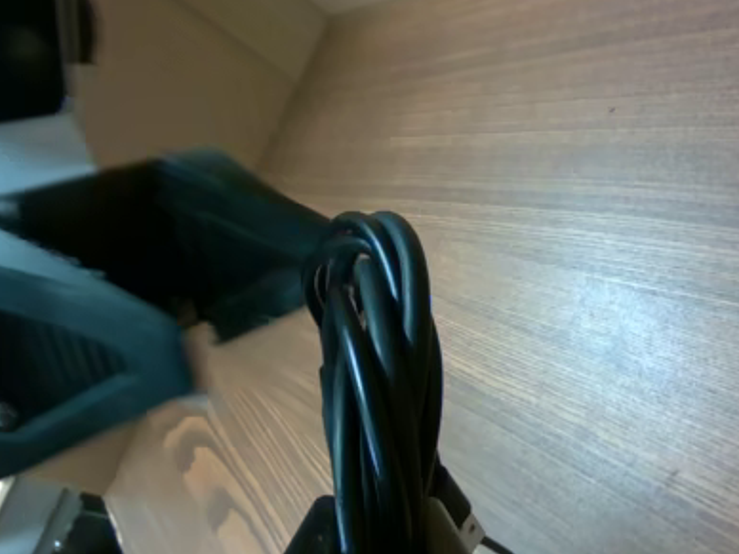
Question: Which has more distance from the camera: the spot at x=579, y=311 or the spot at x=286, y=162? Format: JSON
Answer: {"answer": "spot at x=286, y=162"}

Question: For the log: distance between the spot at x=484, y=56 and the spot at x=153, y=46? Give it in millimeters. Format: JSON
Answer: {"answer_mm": 464}

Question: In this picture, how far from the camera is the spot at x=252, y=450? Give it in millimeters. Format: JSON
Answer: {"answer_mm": 644}

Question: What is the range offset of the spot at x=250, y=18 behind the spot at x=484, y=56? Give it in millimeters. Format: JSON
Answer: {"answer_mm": 280}

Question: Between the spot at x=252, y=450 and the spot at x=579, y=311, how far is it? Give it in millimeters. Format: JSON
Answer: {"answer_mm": 389}

